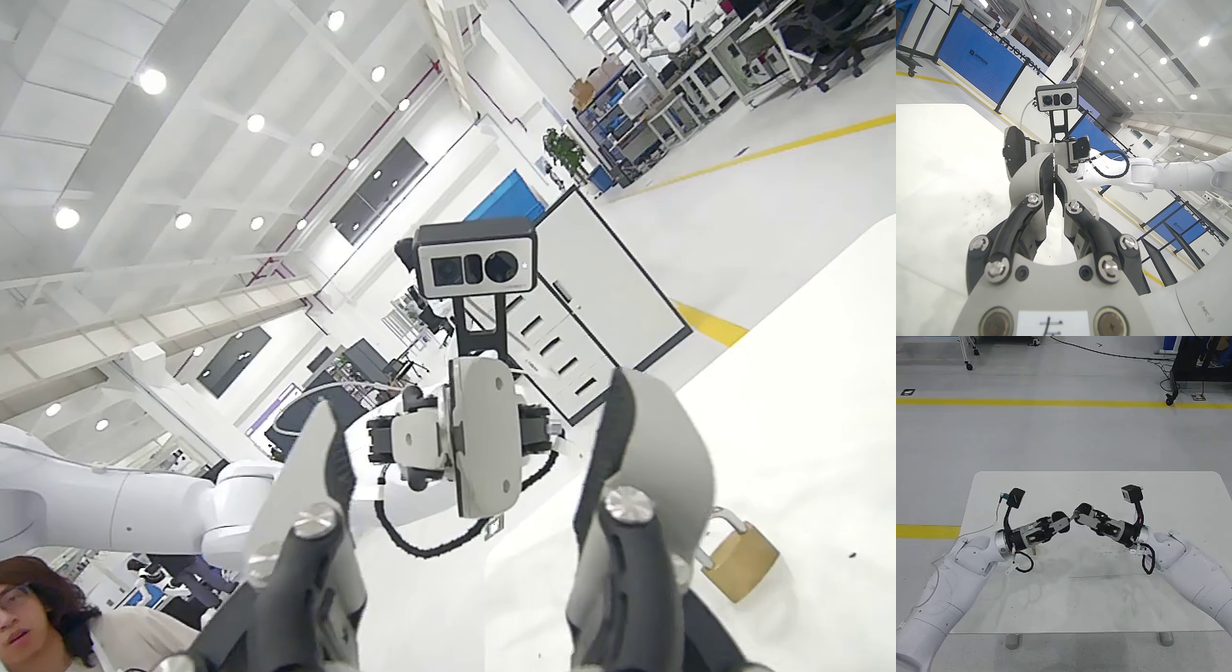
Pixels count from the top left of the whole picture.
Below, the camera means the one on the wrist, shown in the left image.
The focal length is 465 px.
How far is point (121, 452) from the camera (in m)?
5.121
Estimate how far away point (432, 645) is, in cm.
196.8
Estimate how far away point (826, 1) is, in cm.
305.0
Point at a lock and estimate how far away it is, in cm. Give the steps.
Pixel: (740, 562)
Edges: (707, 575), (755, 527)
Apparent size = √((755 − 707)² + (575 − 527)²) = 68 px
True size ≈ 4.2 cm
Depth = focal length × true size ÷ apparent size = 465 × 4.2 ÷ 68 = 28.7 cm
